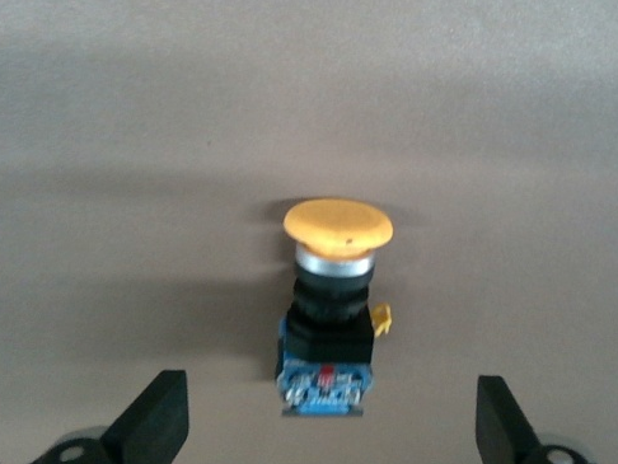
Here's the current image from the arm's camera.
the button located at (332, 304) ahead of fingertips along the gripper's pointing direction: 11 mm.
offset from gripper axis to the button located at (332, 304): 1 mm to the left and 31 mm up.
